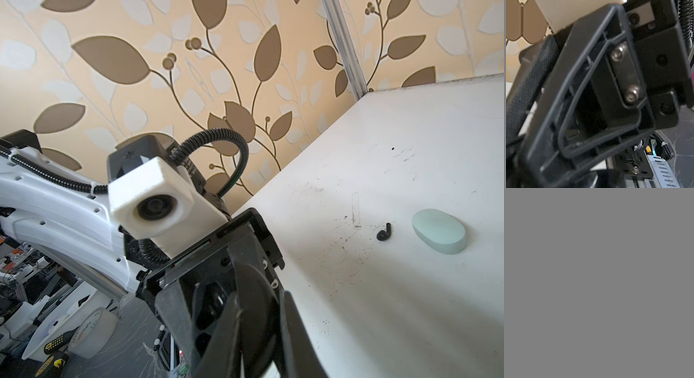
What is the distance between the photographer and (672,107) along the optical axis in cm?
11.6

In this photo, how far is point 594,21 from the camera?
0.329ft

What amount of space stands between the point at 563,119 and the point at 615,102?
0.142 ft

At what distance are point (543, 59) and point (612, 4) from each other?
41 millimetres

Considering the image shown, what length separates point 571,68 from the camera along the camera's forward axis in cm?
8.0

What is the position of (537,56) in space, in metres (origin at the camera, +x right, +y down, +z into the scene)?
(-0.030, -0.016, 0.099)

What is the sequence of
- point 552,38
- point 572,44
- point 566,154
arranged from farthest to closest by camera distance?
point 552,38 > point 572,44 > point 566,154

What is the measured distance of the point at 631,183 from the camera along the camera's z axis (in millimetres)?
372

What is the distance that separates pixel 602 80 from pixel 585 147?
0.04 m

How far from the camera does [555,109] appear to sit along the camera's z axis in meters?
0.07

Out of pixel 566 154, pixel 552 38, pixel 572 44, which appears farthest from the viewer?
pixel 552 38

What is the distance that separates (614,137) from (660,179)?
0.34m

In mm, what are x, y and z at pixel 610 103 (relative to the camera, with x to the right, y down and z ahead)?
(5, 5, 110)

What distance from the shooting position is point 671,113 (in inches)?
4.60

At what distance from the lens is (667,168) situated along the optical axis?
0.43 m

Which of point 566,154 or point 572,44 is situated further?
point 572,44

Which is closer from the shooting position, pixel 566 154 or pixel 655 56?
pixel 566 154

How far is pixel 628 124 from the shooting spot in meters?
0.11

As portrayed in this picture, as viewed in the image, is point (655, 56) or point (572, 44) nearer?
point (572, 44)

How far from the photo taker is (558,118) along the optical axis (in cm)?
7.1

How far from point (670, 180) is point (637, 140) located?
337 millimetres

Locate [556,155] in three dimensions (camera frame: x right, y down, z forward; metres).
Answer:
(-0.014, 0.019, 0.067)

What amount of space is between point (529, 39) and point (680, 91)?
64.3 cm
